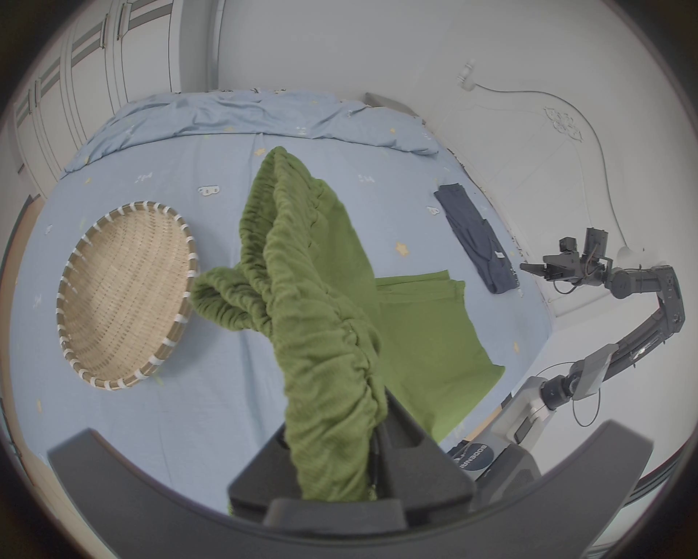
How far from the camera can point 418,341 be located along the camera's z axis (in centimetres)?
31.8

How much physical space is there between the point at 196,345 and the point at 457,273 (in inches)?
22.12

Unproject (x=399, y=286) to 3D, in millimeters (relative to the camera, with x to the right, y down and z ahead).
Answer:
(96, 12, 352)

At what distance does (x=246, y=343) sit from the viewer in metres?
0.240

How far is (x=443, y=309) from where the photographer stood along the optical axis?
14.47 inches

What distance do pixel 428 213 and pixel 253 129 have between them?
1.976 feet

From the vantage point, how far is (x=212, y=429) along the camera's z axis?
17.5cm

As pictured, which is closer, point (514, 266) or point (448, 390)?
point (448, 390)

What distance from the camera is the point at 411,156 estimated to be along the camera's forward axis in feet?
2.251

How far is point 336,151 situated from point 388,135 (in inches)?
10.74

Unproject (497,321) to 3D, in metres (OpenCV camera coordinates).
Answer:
(0.408, 0.112, 0.428)

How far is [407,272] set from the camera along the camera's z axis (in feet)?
1.282

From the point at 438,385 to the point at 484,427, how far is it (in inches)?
9.17

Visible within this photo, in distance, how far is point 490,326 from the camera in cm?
40.9

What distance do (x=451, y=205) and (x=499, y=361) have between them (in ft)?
1.650

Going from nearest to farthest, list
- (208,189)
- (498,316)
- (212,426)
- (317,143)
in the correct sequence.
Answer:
1. (212,426)
2. (208,189)
3. (498,316)
4. (317,143)

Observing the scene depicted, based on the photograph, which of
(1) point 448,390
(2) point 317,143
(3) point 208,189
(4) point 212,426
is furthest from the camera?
(2) point 317,143

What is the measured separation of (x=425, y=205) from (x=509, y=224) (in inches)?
23.22

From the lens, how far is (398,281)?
36.1cm

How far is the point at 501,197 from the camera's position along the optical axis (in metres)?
0.742

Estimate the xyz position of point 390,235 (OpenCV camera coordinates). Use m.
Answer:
(0.097, -0.104, 0.425)

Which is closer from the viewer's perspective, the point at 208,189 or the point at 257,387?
the point at 257,387

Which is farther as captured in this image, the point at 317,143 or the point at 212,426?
the point at 317,143
